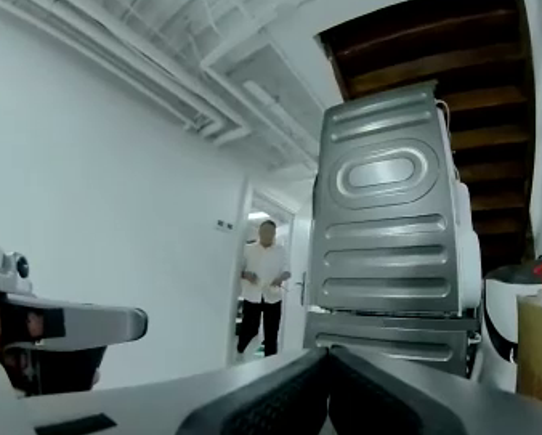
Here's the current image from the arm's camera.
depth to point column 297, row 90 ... 1.91 metres
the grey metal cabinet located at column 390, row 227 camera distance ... 0.66 metres
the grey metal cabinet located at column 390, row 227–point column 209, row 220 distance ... 1.79 metres
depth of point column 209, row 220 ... 2.21 metres
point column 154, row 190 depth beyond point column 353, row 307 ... 1.22 metres
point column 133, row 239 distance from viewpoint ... 1.75 metres
